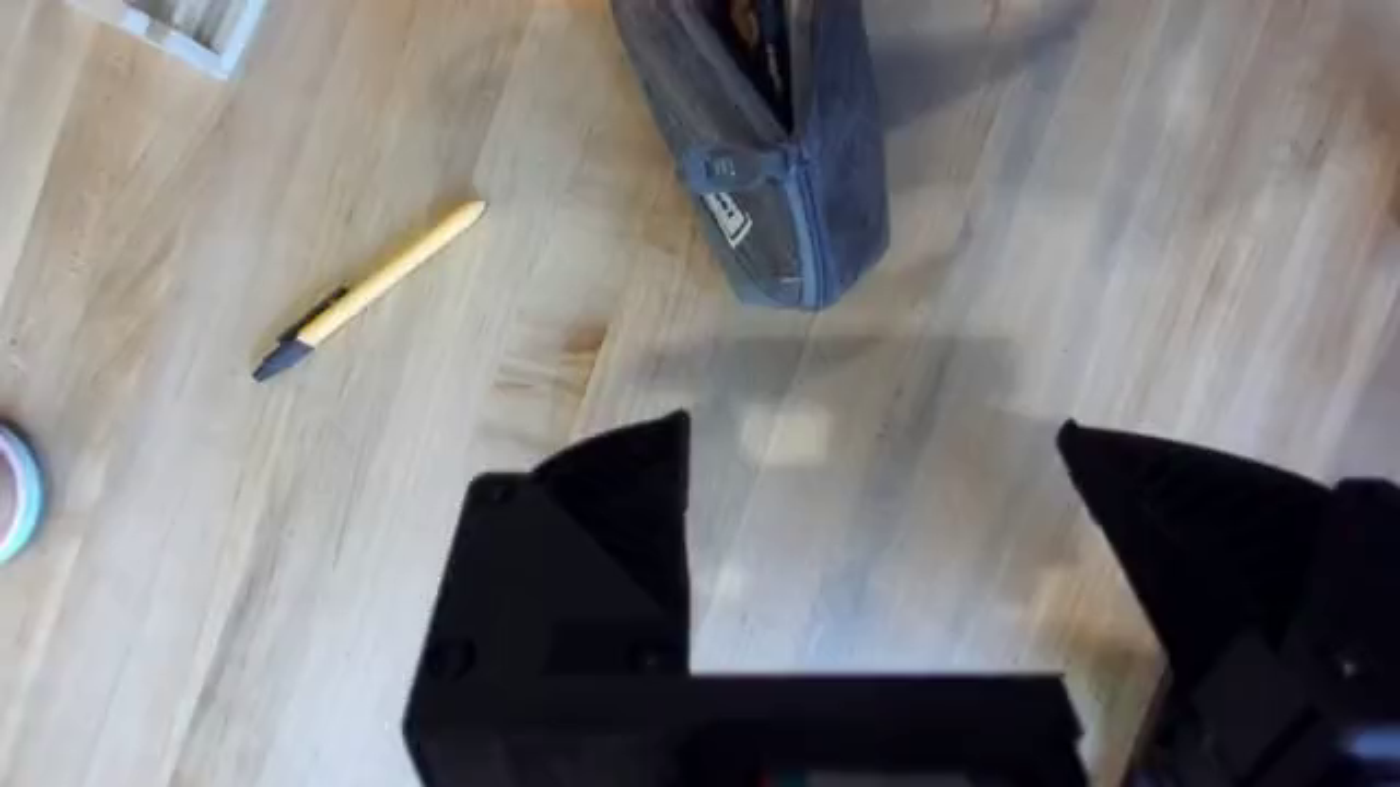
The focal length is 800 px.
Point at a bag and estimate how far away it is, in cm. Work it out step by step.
Location: (751, 66)
Opposite edges: (679, 160), (880, 129)
Size in the image = sqrt((880 - 679)^2 + (160 - 129)^2) = 203 px
True size ≈ 8.4 cm
Depth = focal length * true size / size in the image = 800 * 8.4 / 203 = 33.1 cm
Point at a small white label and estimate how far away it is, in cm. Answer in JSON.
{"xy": [731, 219], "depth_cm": 33.6}
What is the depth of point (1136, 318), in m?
0.358
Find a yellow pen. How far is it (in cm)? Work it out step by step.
Location: (346, 302)
Opposite edges: (254, 376), (475, 201)
Size in the image = sqrt((475 - 254)^2 + (376 - 201)^2) = 282 px
True size ≈ 14.5 cm
Depth = focal length * true size / size in the image = 800 * 14.5 / 282 = 41.1 cm
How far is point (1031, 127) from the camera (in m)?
0.366
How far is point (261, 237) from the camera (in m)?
0.416
